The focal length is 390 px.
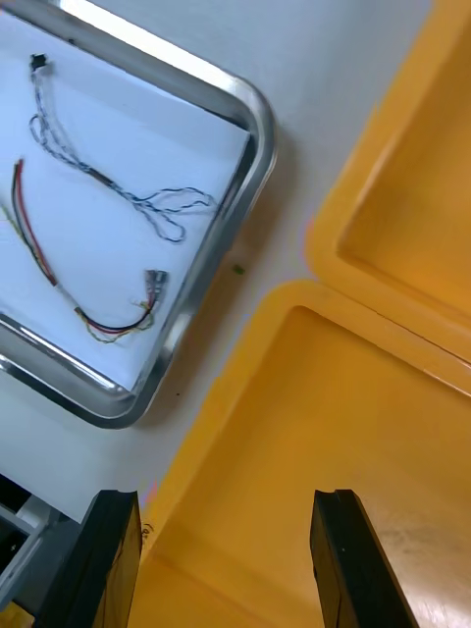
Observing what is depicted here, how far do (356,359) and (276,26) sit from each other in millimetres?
224

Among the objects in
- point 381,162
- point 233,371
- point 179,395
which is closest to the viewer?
point 381,162

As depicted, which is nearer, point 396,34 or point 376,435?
point 396,34

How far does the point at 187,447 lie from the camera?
0.241 m

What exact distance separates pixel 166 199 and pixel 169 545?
292 mm

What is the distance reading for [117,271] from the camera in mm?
294

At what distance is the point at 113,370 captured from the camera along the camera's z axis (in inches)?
12.30

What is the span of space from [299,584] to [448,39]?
380mm

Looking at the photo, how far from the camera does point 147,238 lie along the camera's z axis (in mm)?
284

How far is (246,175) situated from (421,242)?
0.122m

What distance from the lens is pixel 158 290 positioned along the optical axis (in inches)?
11.43

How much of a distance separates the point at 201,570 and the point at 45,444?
7.03 inches

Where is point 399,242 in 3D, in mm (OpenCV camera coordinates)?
(112, -46, 251)

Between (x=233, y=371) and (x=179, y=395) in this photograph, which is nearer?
(x=233, y=371)

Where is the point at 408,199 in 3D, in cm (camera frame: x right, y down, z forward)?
(11.5, -7.2, 24.4)

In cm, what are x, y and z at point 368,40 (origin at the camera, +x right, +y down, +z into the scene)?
(8.6, -16.6, 23.3)

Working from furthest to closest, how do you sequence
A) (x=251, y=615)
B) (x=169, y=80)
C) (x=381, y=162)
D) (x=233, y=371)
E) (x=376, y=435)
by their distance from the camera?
(x=251, y=615)
(x=376, y=435)
(x=169, y=80)
(x=233, y=371)
(x=381, y=162)

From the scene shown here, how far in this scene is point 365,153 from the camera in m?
0.186

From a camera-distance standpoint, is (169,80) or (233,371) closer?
(233,371)

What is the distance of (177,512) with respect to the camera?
0.330 metres

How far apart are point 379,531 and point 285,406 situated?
4.84 inches

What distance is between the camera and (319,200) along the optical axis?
258 millimetres

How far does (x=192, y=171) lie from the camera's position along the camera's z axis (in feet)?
0.877
